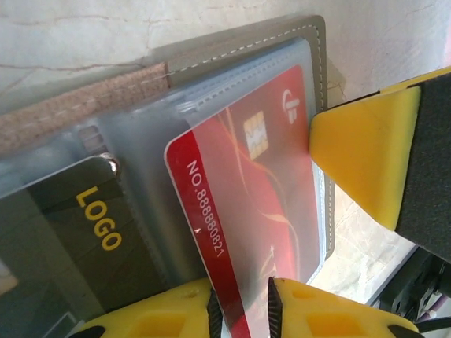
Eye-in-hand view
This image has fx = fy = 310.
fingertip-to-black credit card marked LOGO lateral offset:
34mm to the left
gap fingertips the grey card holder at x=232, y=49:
70mm
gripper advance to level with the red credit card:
7mm
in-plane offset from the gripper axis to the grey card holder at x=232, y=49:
4mm to the left, 67mm up
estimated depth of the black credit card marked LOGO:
64mm
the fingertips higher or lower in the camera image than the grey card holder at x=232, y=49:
lower
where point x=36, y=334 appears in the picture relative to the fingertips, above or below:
below
